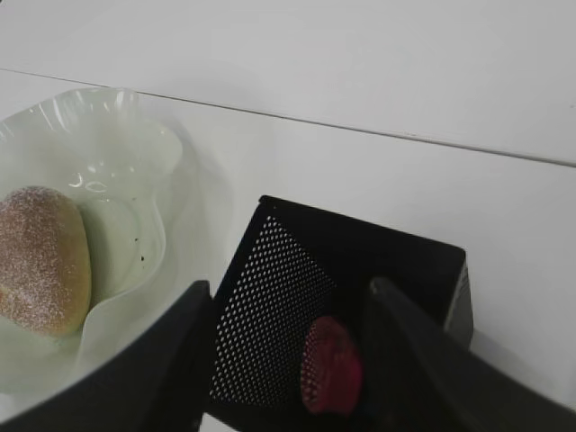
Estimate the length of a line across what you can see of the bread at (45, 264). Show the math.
Actual size ≈ 10.0 cm
Edges: (45, 188), (45, 335)
Apparent size = 335 - 188 = 147 px
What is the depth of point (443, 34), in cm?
29.8
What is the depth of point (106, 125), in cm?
33.5
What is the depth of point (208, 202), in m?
0.313
